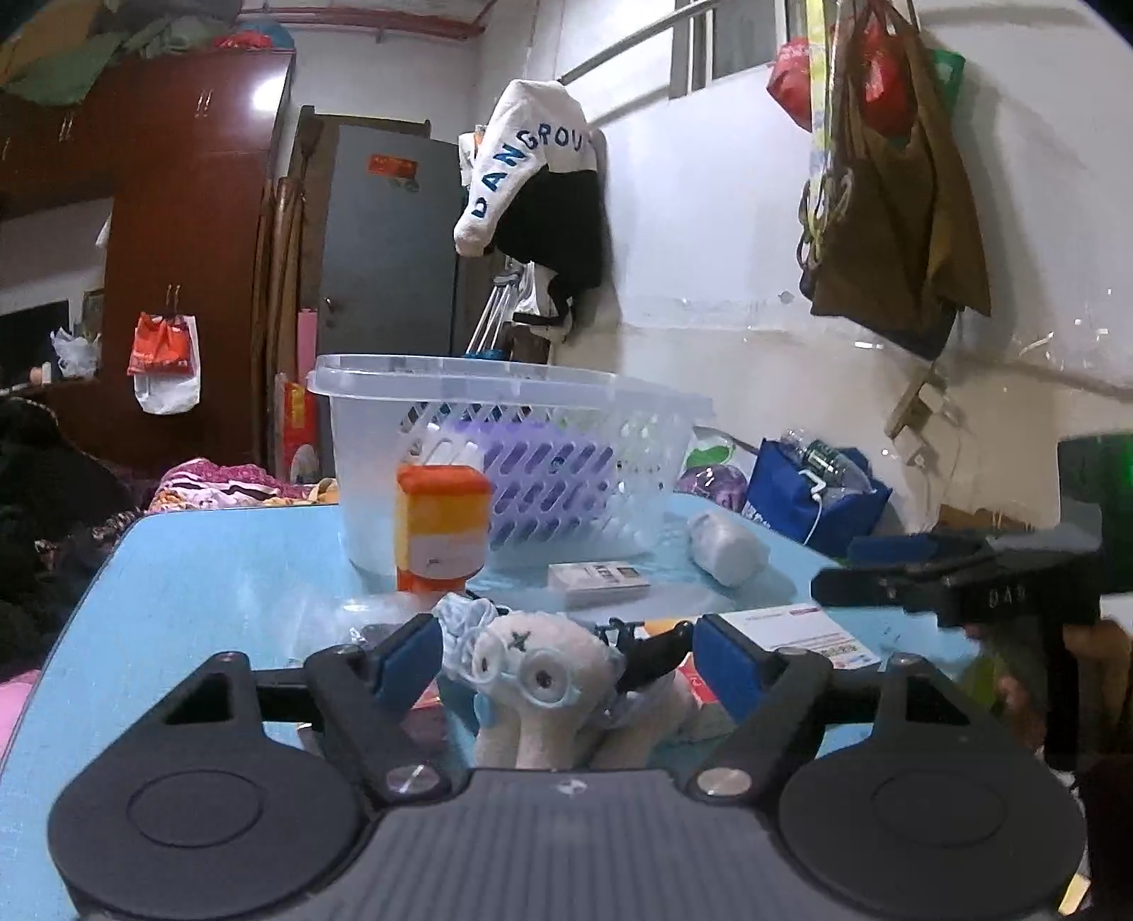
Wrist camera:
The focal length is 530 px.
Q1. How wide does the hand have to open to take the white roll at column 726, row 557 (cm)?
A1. 4.4

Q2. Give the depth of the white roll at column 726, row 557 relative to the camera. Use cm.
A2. 35.4

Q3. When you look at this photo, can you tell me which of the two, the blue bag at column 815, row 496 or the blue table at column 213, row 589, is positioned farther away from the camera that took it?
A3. blue bag

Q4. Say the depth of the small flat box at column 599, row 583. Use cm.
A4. 32.5

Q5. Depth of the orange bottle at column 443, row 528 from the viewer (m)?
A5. 0.265

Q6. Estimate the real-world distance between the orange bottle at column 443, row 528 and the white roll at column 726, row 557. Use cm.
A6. 19.6

